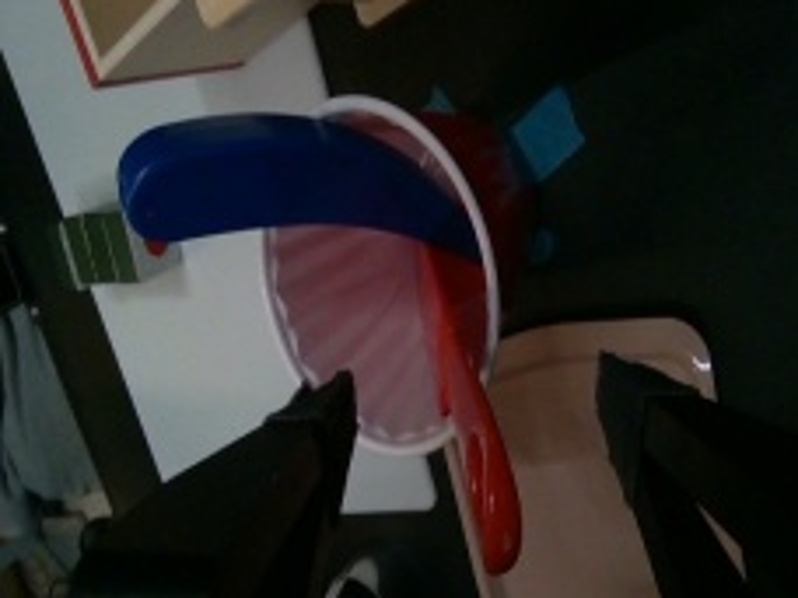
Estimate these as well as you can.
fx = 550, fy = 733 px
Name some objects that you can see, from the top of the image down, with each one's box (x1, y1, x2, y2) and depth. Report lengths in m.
blue plastic utensil: [119, 115, 480, 259], 0.159 m
green block: [84, 213, 116, 283], 0.364 m
green block: [105, 213, 140, 283], 0.350 m
green block: [60, 217, 94, 290], 0.377 m
red plastic utensil: [420, 245, 522, 574], 0.209 m

